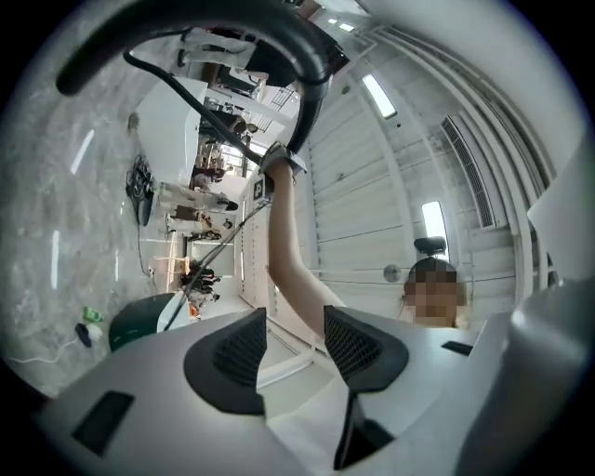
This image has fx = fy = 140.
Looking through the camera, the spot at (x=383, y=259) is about 5.6 feet away.
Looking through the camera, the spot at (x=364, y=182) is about 6.4 feet away.
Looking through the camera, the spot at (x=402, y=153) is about 4.8 feet away.
